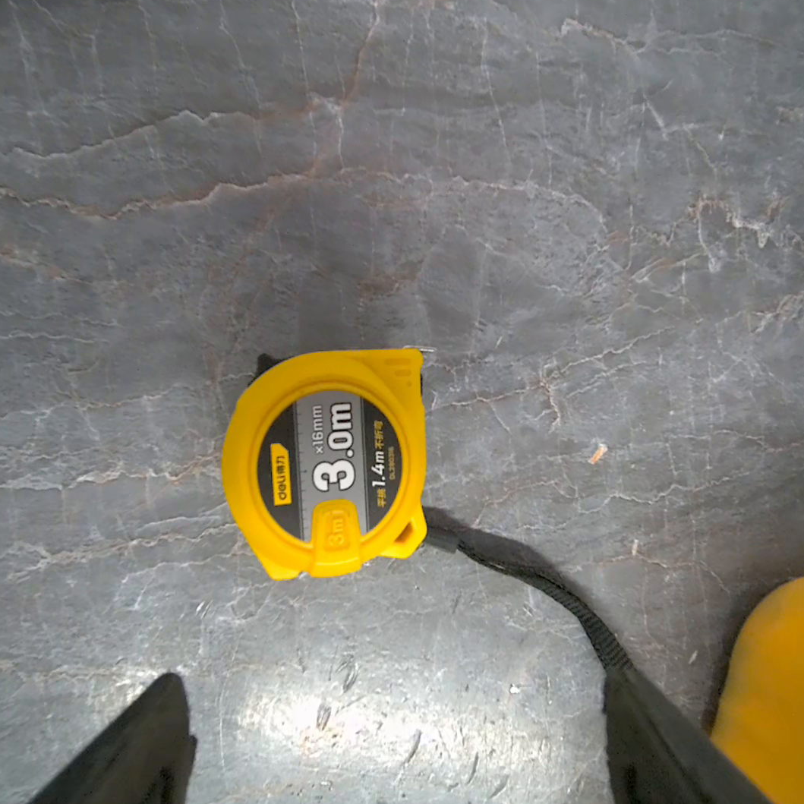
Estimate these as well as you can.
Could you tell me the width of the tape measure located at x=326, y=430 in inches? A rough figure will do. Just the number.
2
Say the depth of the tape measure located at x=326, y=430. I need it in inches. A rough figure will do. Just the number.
5
